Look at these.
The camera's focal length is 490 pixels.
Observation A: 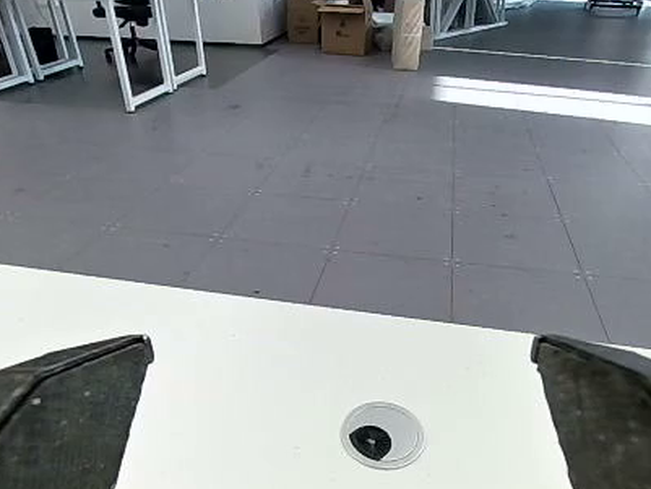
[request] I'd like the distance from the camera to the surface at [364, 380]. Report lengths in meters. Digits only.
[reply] 0.371
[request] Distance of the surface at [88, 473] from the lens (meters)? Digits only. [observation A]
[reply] 0.075
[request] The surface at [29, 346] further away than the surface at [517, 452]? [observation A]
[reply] Yes.
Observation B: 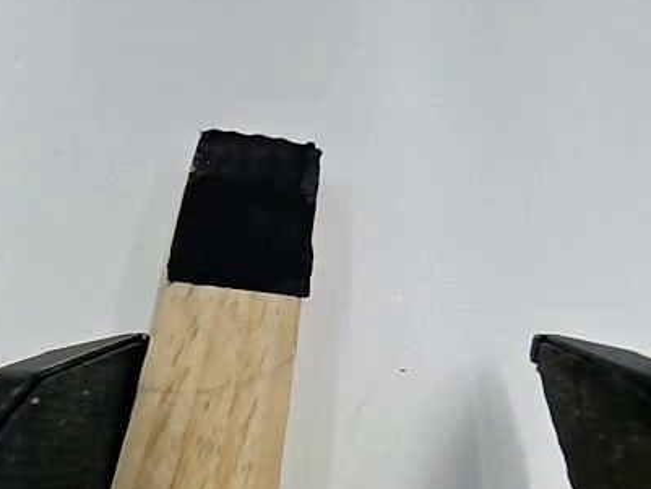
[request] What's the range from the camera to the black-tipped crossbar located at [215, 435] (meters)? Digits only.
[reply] 0.082
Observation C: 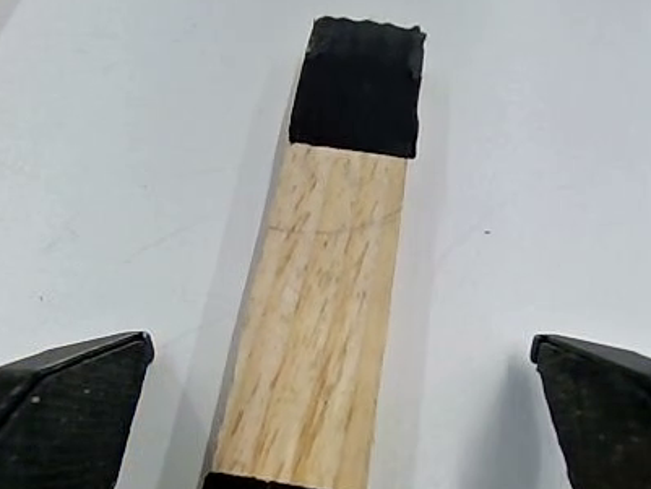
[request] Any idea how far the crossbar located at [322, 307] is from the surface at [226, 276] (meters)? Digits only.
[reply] 0.032
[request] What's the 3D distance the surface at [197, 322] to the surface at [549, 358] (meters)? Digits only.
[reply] 0.074
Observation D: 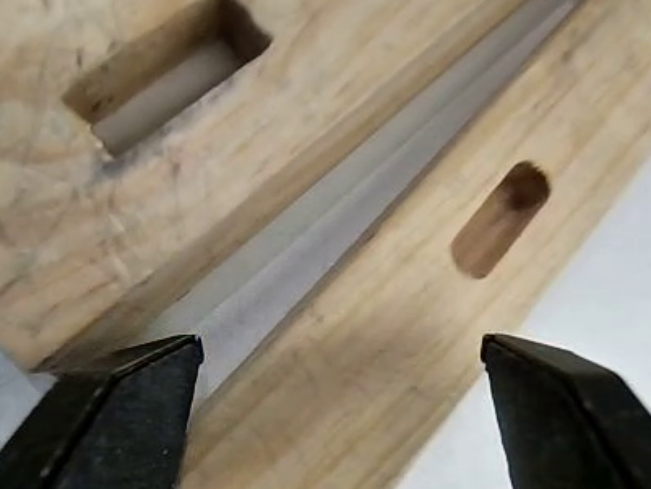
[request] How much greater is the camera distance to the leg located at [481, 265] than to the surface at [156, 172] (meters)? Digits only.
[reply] 0.024
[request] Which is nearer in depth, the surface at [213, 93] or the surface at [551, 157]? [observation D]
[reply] surface at [213, 93]
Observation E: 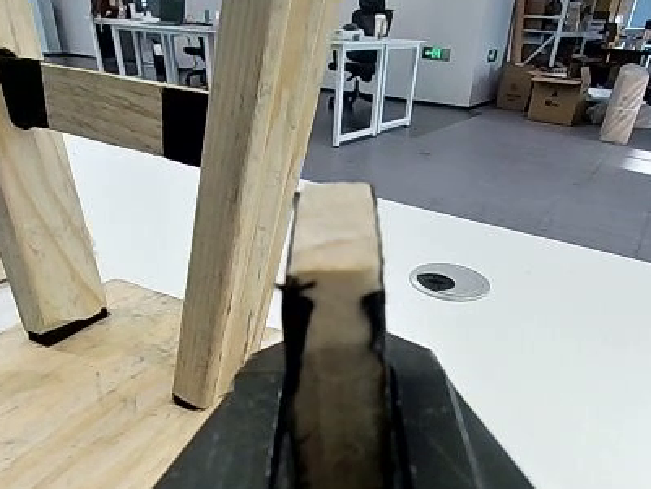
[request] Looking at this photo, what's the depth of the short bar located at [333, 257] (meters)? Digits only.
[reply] 0.066
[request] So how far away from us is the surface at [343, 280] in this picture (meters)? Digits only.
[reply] 0.064
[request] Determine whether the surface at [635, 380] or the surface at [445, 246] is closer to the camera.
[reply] surface at [635, 380]
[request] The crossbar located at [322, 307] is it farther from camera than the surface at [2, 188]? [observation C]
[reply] No.
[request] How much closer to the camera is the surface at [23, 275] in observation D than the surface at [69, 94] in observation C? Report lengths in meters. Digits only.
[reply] 0.060
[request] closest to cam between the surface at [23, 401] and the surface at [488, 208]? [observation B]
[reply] surface at [23, 401]
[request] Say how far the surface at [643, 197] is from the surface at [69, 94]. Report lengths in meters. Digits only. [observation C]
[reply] 0.150
